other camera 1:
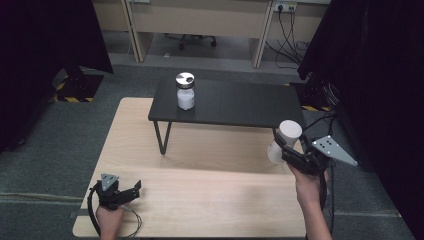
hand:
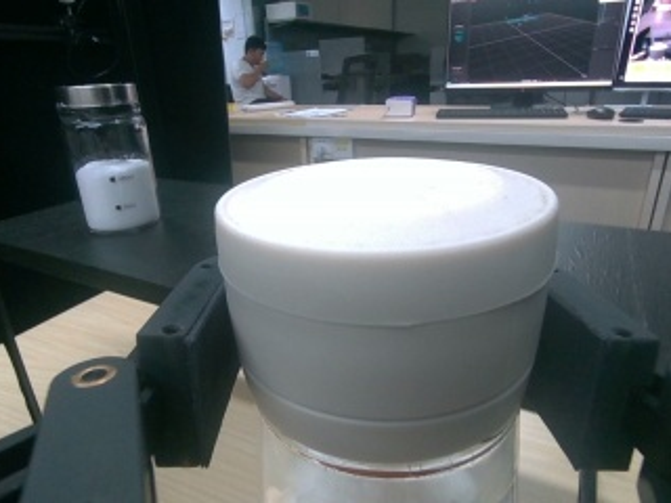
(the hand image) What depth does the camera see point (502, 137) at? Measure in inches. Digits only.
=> 52.3
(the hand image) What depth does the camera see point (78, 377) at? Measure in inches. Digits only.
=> 2.6
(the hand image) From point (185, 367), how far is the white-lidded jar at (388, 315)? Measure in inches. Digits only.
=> 1.3
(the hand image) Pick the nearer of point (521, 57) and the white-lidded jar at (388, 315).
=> white-lidded jar at (388, 315)
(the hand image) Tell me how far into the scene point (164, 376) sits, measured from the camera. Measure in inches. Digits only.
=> 2.8
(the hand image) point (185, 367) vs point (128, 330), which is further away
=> point (128, 330)
